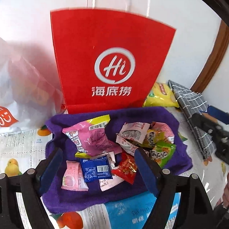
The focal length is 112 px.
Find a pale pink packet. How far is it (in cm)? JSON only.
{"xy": [72, 177], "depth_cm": 19.2}
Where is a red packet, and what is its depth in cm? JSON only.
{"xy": [125, 168], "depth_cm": 20.7}
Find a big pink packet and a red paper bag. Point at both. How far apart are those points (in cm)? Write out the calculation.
Big pink packet: at (91, 138), depth ≈ 21.0 cm
Red paper bag: at (110, 66), depth ≈ 19.9 cm
Offset across the image ≈ 14.4 cm
Depth offset = 21.0 − 19.9 = 1.1 cm
Straight-line distance = √(offset across the image² + depth offset²) = √(14.4² + 1.1²) = 14.4 cm
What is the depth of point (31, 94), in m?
0.20
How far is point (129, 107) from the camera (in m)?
0.31
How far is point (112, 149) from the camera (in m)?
0.23
